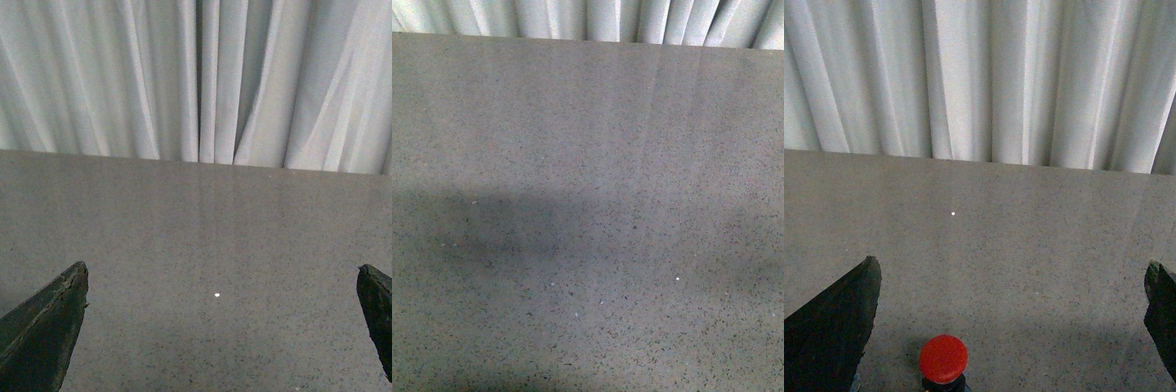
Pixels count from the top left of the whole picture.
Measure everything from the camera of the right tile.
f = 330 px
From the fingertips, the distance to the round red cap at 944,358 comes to 18.6 cm.
